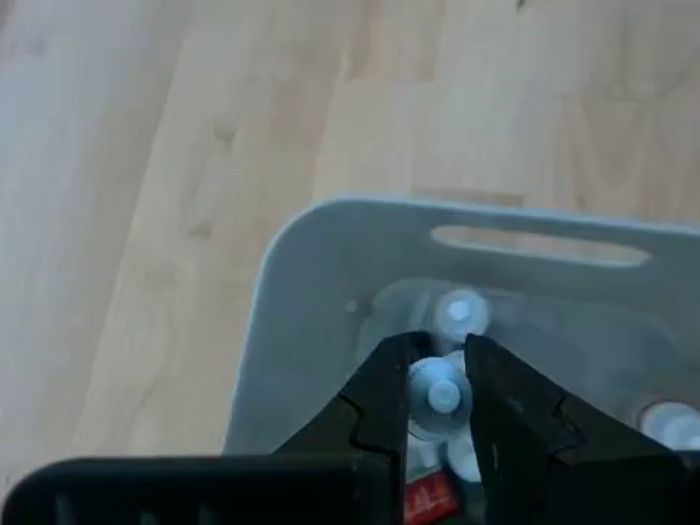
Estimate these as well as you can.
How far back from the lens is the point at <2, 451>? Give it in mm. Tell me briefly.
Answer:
The point at <2, 451> sits 244 mm from the camera.
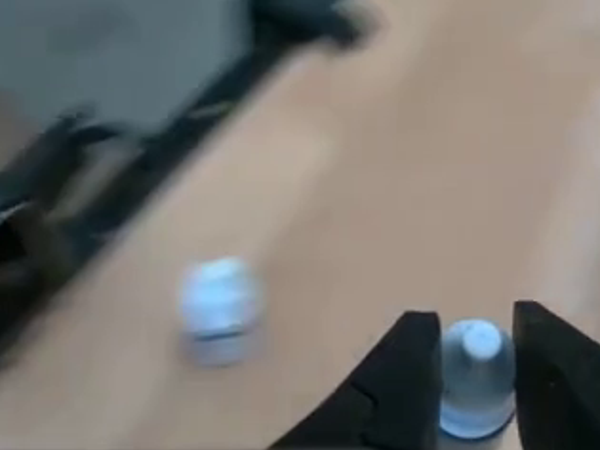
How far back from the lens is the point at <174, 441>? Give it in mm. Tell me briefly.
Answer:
The point at <174, 441> sits 192 mm from the camera.
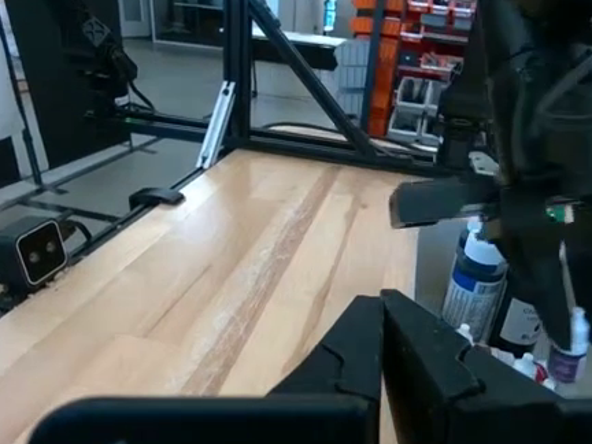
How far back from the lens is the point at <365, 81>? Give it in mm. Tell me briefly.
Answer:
The point at <365, 81> sits 2602 mm from the camera.
